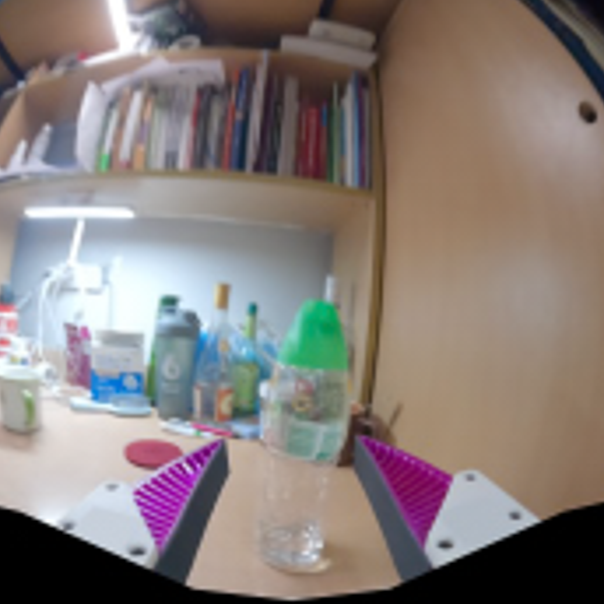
am i right that the spot at [451, 366] is further from camera than the spot at [237, 145]
(a) No
(b) Yes
-> a
Need depth of the spot at [208, 275] from the camera.
(a) 84.6 centimeters
(b) 56.3 centimeters
(c) 127.2 centimeters
(d) 37.4 centimeters
-> a
Would you say the spot at [75, 226] sits under 200 centimeters away from the camera?
(a) No
(b) Yes
-> b
Give the depth of the spot at [226, 247] relative to the camera.
(a) 85.9 centimeters
(b) 57.7 centimeters
(c) 38.7 centimeters
-> a
Tell me which of the spot at [402, 215] and the spot at [303, 581] is more distant from the lens.
(a) the spot at [402, 215]
(b) the spot at [303, 581]
-> a
Could you tell me how far apart the spot at [226, 247] and the spot at [303, 581] really are?
(a) 180.1 centimeters
(b) 81.9 centimeters
(c) 396.1 centimeters
-> b
